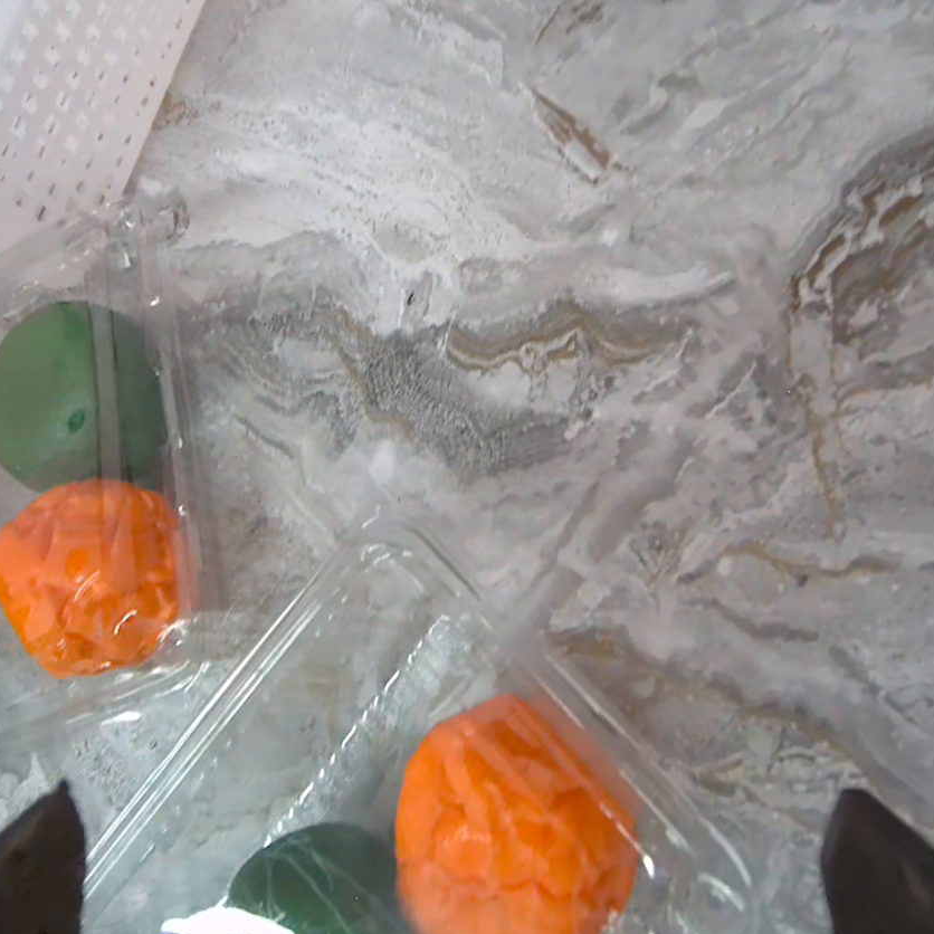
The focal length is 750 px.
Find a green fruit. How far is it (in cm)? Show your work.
Pixel: (57, 436)
Edge pixels: (71, 302), (74, 480)
Size in pixels = sqrt((74 - 71)**2 + (480 - 302)**2) = 178 px
Real size ~ 6.3 cm
Depth = focal length * real size / size in pixels = 750 * 6.3 / 178 = 26.5 cm
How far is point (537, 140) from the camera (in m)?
0.30
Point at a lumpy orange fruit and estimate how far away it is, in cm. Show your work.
Pixel: (512, 822)
Edge pixels: (418, 931), (593, 769)
Size in pixels = sqrt((593 - 418)**2 + (931 - 769)**2) = 238 px
Real size ~ 5.8 cm
Depth = focal length * real size / size in pixels = 750 * 5.8 / 238 = 18.3 cm
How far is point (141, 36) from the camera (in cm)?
34.6
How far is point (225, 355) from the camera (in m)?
0.33
